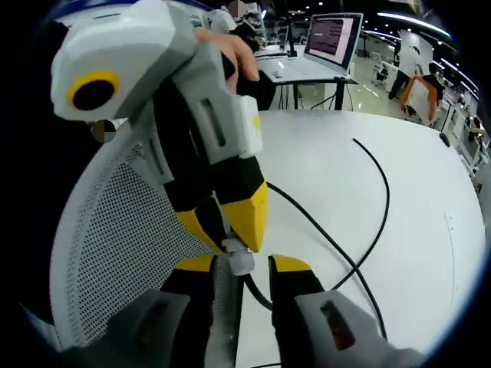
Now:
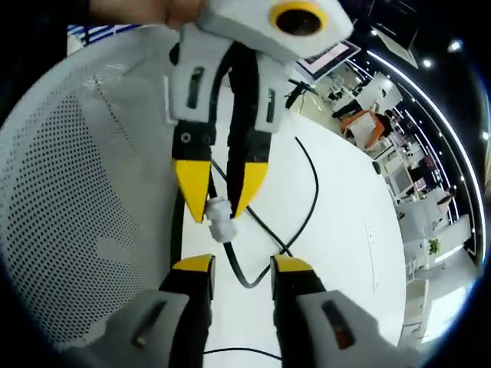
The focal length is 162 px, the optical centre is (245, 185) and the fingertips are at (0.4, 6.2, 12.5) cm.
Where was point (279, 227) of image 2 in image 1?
[350, 244]
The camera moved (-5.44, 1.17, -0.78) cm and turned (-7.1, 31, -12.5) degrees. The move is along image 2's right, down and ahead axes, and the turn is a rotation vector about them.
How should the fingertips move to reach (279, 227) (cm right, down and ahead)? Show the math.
In image 1: (350, 244)
Lens distortion: too large to triangulate
Depth ≈ 29.8 cm
Right of the camera ≈ 6.5 cm
Down from the camera ≈ 8.0 cm
Offset = (right, down, depth) − fingertips = (6.5, 8.0, 29.8) − (0.4, 6.2, 12.5) = (6.1, 1.8, 17.3) cm
Would closing now pinch that exact spot? no
